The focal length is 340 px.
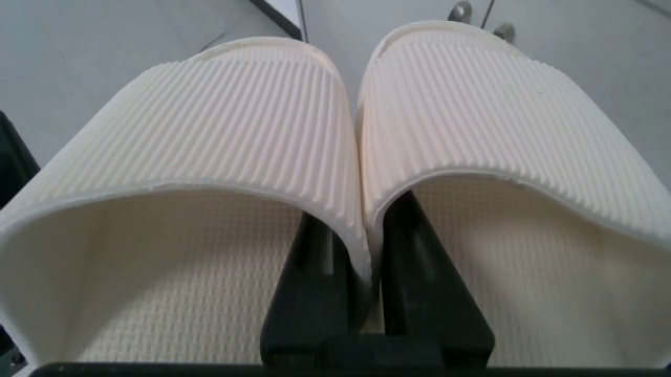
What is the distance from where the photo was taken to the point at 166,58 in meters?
1.42

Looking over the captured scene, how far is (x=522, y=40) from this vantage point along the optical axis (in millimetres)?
295
